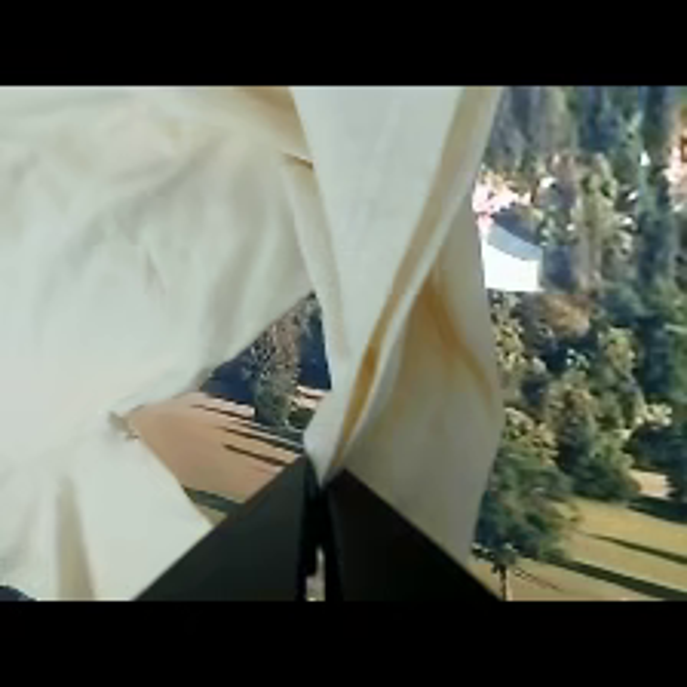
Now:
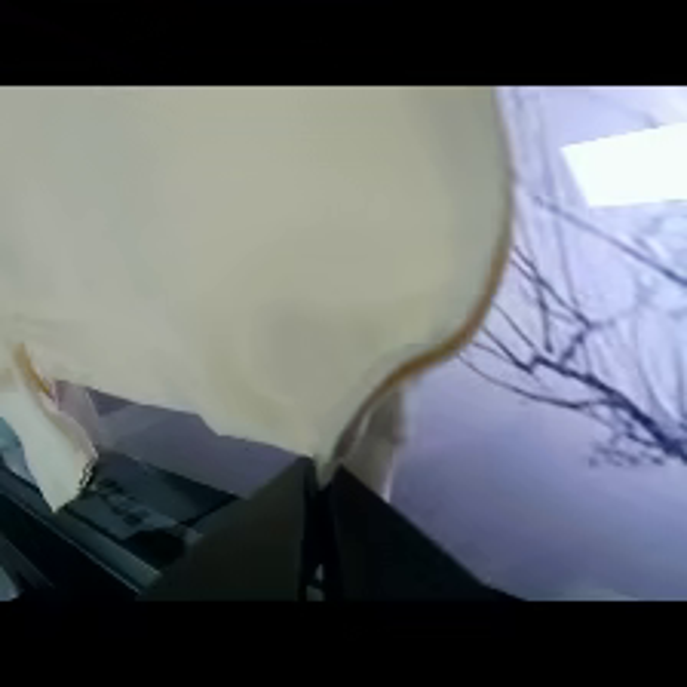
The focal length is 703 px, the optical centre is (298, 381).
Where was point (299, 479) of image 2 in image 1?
on the gripper
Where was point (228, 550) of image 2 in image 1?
on the gripper
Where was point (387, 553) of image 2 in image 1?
on the gripper
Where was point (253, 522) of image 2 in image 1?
on the gripper
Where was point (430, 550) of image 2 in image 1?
on the gripper
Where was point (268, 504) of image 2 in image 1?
on the gripper
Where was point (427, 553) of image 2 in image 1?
on the gripper
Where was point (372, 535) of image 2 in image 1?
on the gripper
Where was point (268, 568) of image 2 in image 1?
on the gripper
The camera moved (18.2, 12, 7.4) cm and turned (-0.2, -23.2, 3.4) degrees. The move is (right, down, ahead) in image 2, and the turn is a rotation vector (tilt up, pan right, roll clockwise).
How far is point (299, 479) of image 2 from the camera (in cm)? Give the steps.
Same point in image 1: it moves with the camera, so can't triangulate
Depth by eye ≈ 14.7 cm
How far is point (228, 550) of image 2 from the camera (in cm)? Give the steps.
Same point in image 1: it moves with the camera, so can't triangulate
Depth by eye ≈ 11.3 cm
